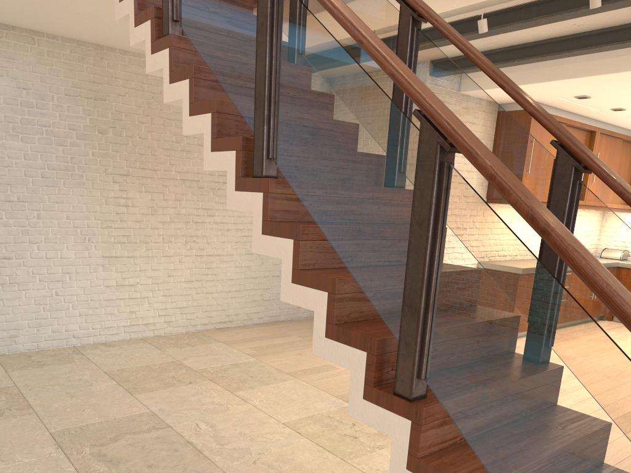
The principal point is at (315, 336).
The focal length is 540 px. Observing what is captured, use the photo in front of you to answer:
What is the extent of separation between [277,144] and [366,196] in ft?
2.07

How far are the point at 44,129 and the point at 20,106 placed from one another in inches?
9.7

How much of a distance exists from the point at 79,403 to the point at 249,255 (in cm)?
305

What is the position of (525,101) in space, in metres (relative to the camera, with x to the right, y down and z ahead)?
(0.93, -1.04, 2.38)

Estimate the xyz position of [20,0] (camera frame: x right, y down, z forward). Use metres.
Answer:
(-2.14, -2.43, 3.89)

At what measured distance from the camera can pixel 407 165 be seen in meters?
1.86

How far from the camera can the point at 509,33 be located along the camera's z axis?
14.9 feet

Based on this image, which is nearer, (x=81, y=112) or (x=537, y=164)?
(x=537, y=164)

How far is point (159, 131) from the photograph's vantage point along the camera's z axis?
5516 mm

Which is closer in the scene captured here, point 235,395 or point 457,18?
point 457,18

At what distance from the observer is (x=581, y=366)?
4.82ft

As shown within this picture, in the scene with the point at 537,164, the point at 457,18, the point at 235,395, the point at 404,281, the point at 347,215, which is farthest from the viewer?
the point at 235,395

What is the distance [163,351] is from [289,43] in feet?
12.4

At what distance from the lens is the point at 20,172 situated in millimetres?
4823

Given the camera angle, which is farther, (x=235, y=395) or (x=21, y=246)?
(x=21, y=246)

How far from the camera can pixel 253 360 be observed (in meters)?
5.35

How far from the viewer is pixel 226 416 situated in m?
3.99

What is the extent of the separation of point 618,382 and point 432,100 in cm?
103

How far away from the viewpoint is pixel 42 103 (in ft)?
15.8

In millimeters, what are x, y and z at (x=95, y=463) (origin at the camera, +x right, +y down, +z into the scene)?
(-1312, 756, 3199)

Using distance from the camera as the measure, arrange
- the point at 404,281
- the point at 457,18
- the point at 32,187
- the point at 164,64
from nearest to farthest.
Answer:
the point at 404,281
the point at 164,64
the point at 457,18
the point at 32,187

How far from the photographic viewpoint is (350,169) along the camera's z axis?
6.82 feet

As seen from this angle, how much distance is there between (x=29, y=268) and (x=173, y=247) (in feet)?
4.76
